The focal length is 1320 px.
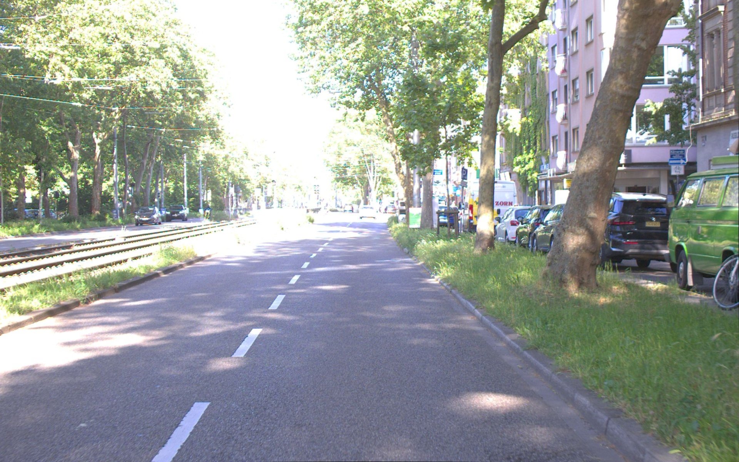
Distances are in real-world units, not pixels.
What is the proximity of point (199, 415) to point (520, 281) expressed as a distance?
11671 mm

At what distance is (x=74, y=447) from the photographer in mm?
8219

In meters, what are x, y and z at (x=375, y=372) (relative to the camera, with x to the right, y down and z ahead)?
(0.07, 1.32, 11.93)

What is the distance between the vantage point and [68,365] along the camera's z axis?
12211 millimetres

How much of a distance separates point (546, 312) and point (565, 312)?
0.21 metres

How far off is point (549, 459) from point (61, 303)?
1105cm

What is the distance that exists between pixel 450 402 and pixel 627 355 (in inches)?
70.4

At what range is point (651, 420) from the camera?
8.46m

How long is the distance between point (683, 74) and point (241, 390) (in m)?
55.5

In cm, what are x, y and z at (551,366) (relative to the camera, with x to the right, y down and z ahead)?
(165, 125, 1178)

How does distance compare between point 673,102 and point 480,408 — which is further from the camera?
point 673,102

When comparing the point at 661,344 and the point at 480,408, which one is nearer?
the point at 480,408

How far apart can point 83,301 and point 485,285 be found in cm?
597

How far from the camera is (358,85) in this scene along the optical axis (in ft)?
224

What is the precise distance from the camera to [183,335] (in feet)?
49.4

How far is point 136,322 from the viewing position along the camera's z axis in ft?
54.3

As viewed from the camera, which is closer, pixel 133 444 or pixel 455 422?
pixel 133 444

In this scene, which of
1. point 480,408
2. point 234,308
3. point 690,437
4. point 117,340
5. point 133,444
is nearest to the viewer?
point 690,437

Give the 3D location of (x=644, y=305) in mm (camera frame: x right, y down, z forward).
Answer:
(3536, 995, 16771)

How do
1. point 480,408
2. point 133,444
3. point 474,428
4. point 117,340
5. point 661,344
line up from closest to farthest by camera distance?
1. point 133,444
2. point 474,428
3. point 480,408
4. point 661,344
5. point 117,340

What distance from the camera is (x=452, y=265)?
26726 millimetres

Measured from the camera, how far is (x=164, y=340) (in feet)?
47.6

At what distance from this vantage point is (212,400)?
10164 mm
